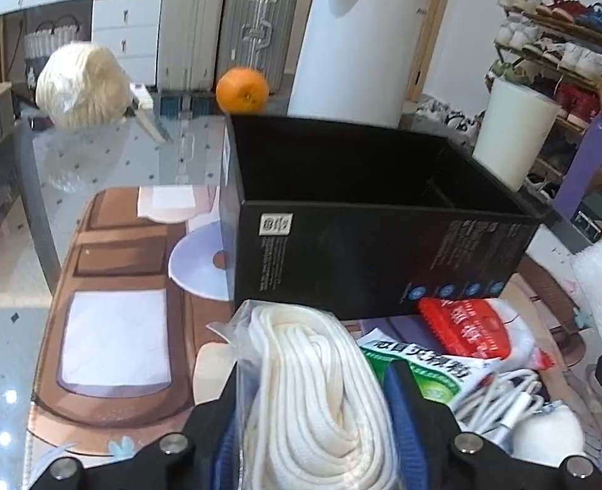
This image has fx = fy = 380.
Operator: So how far away from us is the black box located at (369, 218) in this picture, in centimeters?
Robot: About 16.5 cm from the camera.
Operator: Is the separation between the red-and-white packet located at (474, 327) and the camera under 10 cm? Write 1 for yes and 0 for no.
Robot: 0
Operator: Estimate the camera's range to the green packet located at (425, 365). I need it in centimeters.
Robot: 14.5 cm or so.
Operator: Determine whether the spot at pixel (159, 228) is located at a distance greater than 60 cm from the camera. Write 1 for yes and 0 for no.
Robot: 0
Operator: What depth does the camera see the spot at pixel (188, 27) at, in centimeters?
Robot: Roughly 156.6 cm from the viewpoint.
Operator: I'd like the distance from the camera to the spot at pixel (124, 48). I need it in centimeters.
Robot: That's 154.9 cm.
Operator: What is the distance between the black box located at (369, 218) and the green packet located at (425, 365), measured point to point, in centimeters?
Robot: Close to 6.7 cm.
